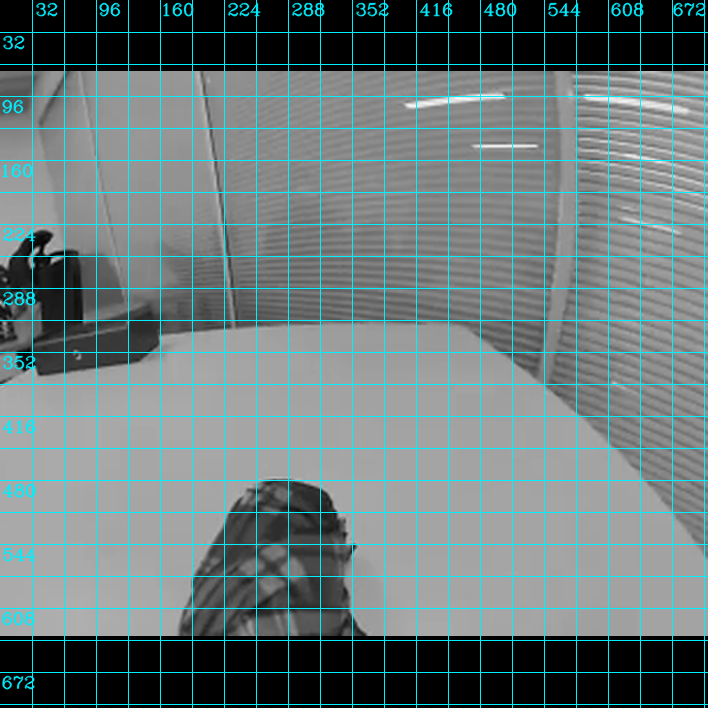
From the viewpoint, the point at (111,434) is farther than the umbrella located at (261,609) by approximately 8.4 inches.
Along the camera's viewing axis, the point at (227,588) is 3.7 inches out.
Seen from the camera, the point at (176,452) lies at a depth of 10.8 inches.
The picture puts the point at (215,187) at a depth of 47.7 inches.
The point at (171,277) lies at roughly 59.7 inches from the camera.
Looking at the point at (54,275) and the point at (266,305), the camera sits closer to the point at (54,275).
